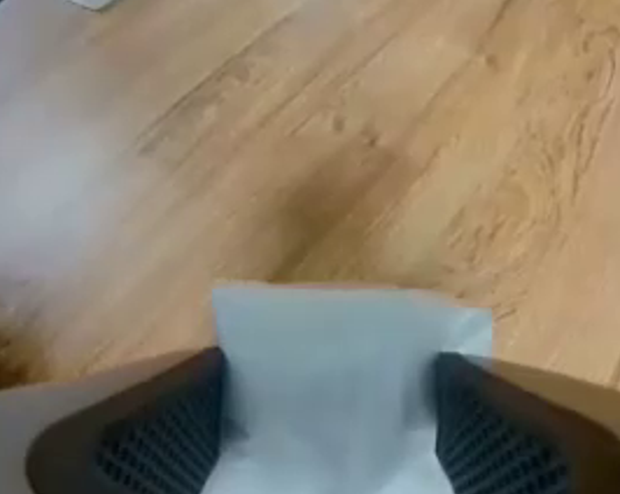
(1) Need depth of pixel column 99, row 348 from the camera. Use a full sentence.
Solution: Looking through the camera, pixel column 99, row 348 is about 25.3 centimeters away.
(2) Need depth of pixel column 520, row 322 from the camera. Use a full sentence.
Solution: The distance between the lens and pixel column 520, row 322 is 22.8 centimeters.
(3) Which has the larger depth value, pixel column 241, row 80 or pixel column 600, row 273? Use a full sentence.
Solution: Checking pixel column 241, row 80 against pixel column 600, row 273, the farther from the camera turns out to be pixel column 241, row 80.
